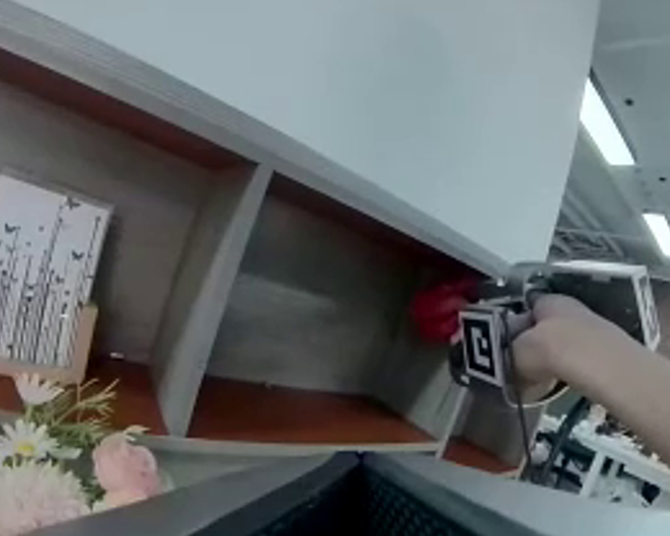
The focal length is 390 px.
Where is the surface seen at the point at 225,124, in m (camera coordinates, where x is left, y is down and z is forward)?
(0.105, -0.135, 0.352)

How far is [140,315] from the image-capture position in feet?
1.18

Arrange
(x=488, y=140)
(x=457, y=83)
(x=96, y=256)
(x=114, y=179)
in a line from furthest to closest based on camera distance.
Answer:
1. (x=488, y=140)
2. (x=457, y=83)
3. (x=114, y=179)
4. (x=96, y=256)

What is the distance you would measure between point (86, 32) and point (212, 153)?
0.18 metres

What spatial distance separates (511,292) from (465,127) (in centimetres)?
35.5

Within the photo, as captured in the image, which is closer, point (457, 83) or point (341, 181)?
point (341, 181)

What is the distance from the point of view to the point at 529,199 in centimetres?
68.0

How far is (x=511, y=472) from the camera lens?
1.821 feet

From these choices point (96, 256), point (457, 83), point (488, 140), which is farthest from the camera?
point (488, 140)

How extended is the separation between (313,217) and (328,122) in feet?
0.37

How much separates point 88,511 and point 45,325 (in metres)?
0.15

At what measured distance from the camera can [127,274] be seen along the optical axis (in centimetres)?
34.7

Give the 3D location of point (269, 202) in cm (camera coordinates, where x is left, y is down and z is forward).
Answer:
(7.1, -7.0, 41.1)

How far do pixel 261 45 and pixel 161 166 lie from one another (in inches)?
6.48

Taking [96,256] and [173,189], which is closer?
[96,256]

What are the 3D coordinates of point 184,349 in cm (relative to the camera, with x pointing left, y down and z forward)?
(11.5, 6.1, 28.5)

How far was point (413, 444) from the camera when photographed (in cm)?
40.9

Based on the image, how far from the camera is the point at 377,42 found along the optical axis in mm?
445

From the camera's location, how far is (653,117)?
220.5 centimetres

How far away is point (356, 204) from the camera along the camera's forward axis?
1.053 ft

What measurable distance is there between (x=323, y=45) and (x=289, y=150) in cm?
13.8

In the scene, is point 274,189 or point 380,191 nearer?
point 274,189

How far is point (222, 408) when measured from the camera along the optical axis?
345 mm
